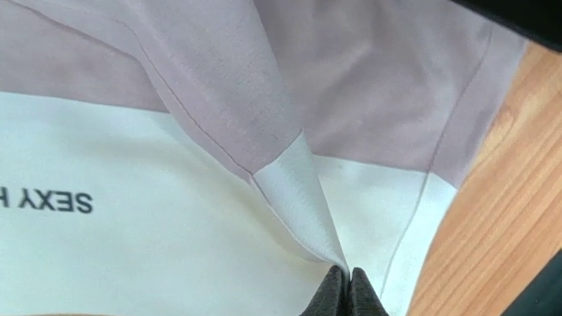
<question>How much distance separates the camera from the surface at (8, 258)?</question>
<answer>0.187 m</answer>
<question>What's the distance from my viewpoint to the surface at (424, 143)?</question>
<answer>0.202 m</answer>
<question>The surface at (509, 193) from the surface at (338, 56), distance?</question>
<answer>0.085 m</answer>
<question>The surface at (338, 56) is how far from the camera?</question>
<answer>0.197 m</answer>
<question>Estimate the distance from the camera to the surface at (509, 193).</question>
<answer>0.205 m</answer>
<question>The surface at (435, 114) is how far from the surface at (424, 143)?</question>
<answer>0.012 m</answer>
